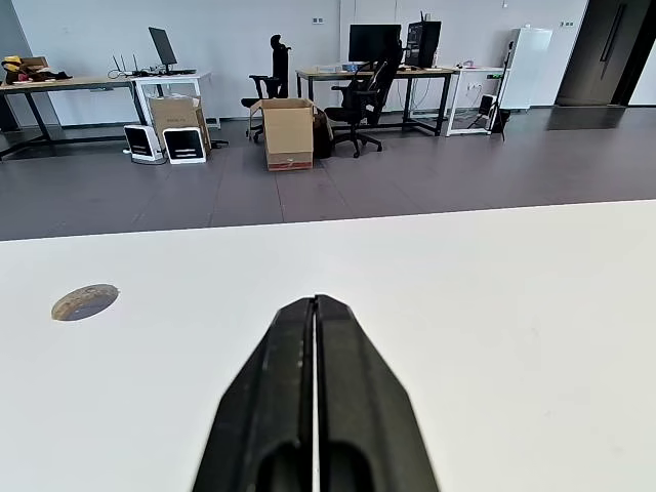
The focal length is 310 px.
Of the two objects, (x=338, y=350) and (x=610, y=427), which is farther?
(x=610, y=427)

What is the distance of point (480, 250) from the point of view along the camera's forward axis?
1.298 feet

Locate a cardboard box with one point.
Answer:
[287, 133]

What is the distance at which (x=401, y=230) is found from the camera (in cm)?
43.9

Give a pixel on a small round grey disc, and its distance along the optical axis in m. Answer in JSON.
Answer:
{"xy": [83, 302], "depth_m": 0.325}

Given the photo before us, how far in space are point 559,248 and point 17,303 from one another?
2.078 ft

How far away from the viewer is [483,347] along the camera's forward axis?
27.3cm

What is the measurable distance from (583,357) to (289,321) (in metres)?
0.302

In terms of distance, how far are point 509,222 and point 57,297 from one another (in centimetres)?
57.8

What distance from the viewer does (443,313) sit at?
0.307 m

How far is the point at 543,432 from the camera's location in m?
0.214

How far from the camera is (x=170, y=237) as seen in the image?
1.396 ft

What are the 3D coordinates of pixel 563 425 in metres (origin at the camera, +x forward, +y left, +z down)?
(0.218, -0.167, 0.111)

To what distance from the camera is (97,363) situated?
10.37 inches

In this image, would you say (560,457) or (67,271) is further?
(67,271)

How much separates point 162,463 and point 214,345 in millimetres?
98

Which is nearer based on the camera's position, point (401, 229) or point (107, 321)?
point (107, 321)

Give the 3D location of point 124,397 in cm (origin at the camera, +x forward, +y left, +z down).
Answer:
(23.8, 15.4, 9.9)

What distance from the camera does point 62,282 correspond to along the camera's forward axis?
1.156ft
